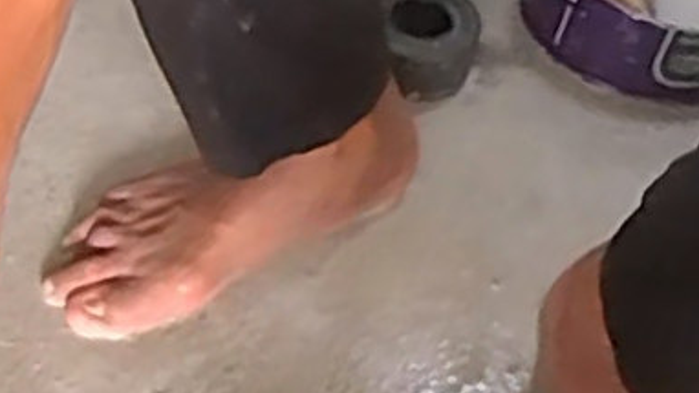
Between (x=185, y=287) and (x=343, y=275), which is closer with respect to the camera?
(x=185, y=287)

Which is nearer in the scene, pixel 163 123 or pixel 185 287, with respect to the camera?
pixel 185 287

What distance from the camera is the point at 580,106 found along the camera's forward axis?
0.767 m

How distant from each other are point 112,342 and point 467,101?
1.009ft

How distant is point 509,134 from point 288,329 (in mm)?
221

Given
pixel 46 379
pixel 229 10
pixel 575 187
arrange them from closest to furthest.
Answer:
1. pixel 229 10
2. pixel 46 379
3. pixel 575 187

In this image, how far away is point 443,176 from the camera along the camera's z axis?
28.23 inches

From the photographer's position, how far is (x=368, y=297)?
2.142 ft

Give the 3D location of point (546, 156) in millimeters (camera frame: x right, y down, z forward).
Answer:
(129, -27, 734)

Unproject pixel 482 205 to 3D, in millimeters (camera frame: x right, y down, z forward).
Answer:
(84, 5, 706)

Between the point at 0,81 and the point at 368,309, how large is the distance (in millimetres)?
323

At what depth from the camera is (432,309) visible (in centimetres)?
65.5

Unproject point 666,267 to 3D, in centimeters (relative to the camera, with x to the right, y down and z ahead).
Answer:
(13.9, 3.1, 50.1)

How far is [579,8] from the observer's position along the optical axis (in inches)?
30.43

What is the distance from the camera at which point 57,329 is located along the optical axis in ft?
1.927

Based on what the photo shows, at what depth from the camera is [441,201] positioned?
2.316 ft

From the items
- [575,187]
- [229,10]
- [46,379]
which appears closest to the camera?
[229,10]

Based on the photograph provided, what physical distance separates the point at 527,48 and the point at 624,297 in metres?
0.321

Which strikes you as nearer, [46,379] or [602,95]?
[46,379]

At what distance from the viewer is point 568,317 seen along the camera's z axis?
60.1 centimetres

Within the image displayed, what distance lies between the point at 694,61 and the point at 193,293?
1.264ft

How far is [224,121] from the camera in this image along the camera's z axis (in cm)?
51.9

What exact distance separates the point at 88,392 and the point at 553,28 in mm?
428
